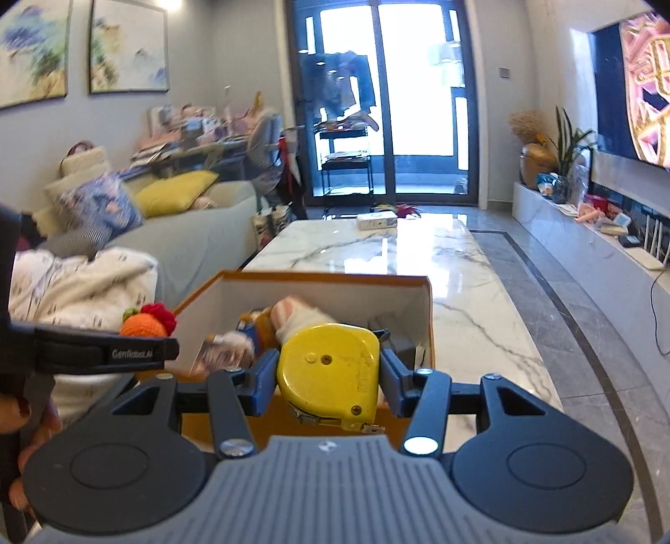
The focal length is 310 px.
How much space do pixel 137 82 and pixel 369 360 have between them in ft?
8.204

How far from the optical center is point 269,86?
2.458 meters

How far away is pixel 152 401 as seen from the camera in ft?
0.243

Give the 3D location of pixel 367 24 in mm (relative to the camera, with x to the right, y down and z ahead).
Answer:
(263, -2477, 2204)

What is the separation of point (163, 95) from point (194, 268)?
1.763 m

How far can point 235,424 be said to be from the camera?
0.210 ft

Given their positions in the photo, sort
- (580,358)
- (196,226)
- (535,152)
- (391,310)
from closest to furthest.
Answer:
(391,310) → (580,358) → (196,226) → (535,152)

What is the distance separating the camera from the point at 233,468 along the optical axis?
4.9 cm

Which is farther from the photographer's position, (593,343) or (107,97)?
(107,97)

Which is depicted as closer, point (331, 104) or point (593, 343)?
point (593, 343)

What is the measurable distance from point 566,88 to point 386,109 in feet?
5.503

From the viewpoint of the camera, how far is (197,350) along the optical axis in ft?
1.260

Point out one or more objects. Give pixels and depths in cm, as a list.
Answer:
- yellow tape measure (331, 373): 11.0 cm

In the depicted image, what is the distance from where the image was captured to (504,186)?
2560mm

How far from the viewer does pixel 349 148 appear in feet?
8.917

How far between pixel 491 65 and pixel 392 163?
55.97 inches

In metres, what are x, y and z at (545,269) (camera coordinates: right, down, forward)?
(1.184, -0.090, 1.523)

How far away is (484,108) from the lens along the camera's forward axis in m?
2.302
